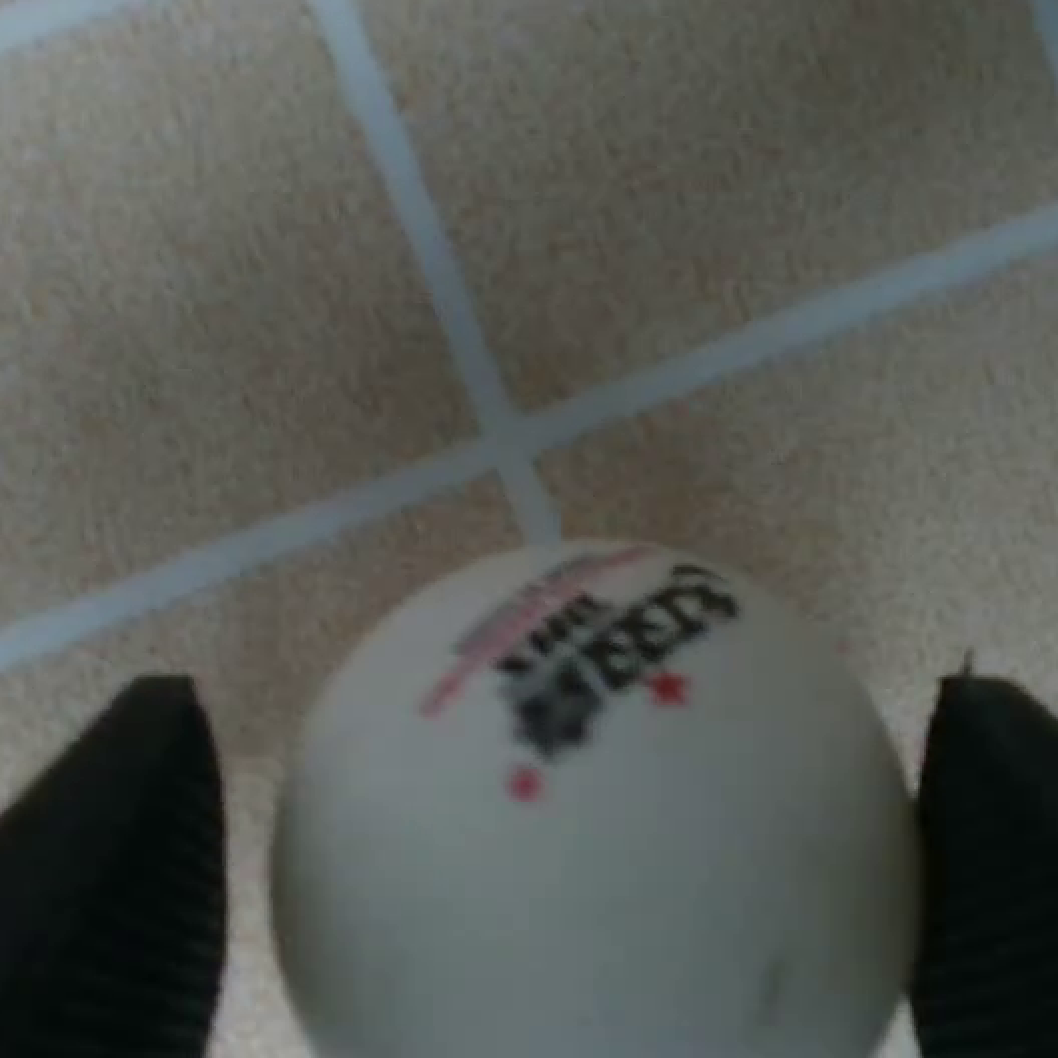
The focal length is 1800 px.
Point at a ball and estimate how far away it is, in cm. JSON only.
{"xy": [596, 840], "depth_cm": 9.6}
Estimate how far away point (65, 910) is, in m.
0.086
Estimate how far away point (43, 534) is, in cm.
12.8
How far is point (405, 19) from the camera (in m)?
0.127
